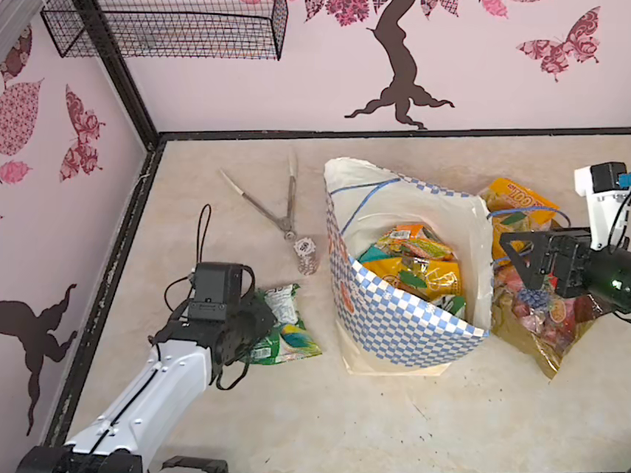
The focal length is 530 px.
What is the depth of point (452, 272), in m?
0.930
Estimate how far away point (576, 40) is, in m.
1.114
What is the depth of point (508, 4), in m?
1.045
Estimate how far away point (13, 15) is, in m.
0.770
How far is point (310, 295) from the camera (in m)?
0.977
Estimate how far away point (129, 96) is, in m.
1.148
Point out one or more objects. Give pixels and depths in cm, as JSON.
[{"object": "black wire basket", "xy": [152, 15], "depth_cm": 124.1}, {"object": "metal tongs", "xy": [288, 230], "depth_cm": 106.1}]
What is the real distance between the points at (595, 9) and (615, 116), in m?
0.334
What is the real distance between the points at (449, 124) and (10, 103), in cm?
85.0
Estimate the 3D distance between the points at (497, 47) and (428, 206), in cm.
41.8
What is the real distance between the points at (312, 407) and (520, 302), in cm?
38.1
